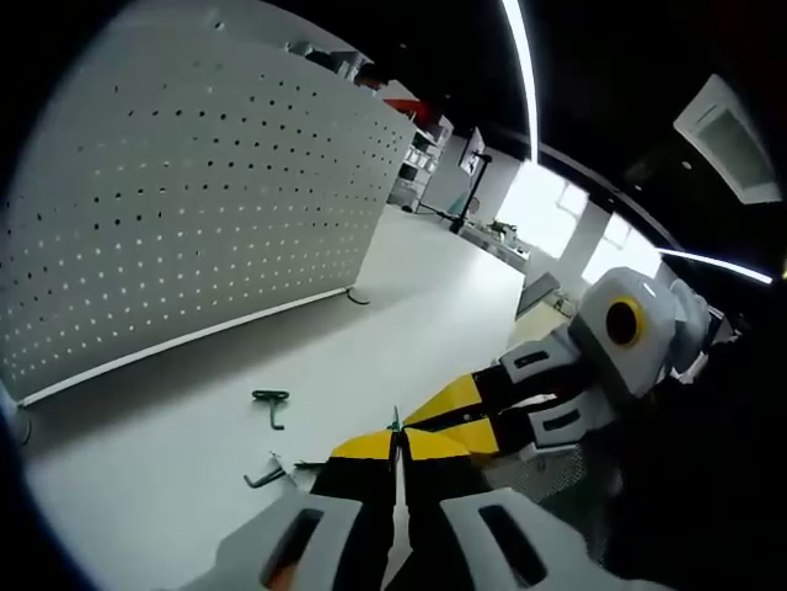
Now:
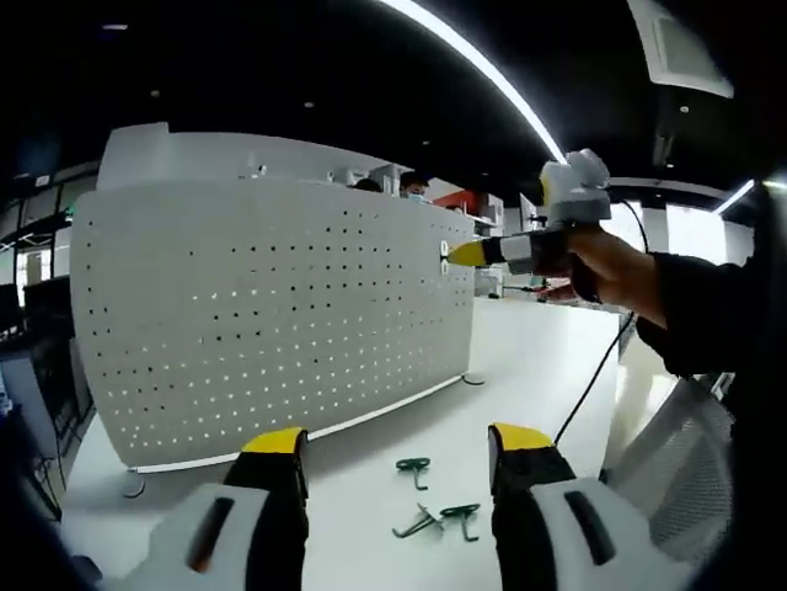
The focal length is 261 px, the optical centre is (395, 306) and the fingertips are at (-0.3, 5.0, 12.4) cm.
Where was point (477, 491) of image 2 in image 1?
[335, 441]
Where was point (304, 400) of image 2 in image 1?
[182, 298]
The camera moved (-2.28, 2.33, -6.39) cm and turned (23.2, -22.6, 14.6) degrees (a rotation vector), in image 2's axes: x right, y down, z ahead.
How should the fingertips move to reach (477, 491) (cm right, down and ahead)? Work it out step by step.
Same point in image 1: (335, 441)
Lens distortion: too large to triangulate
Depth ~ 24.4 cm
Right of the camera ~ 9.8 cm
Down from the camera ~ 22.3 cm
Offset = (right, down, depth) - fingertips = (9.8, 22.3, 24.4) - (-0.3, 5.0, 12.4) = (10.1, 17.3, 12.0) cm
Would the fingertips close on that exact spot? no
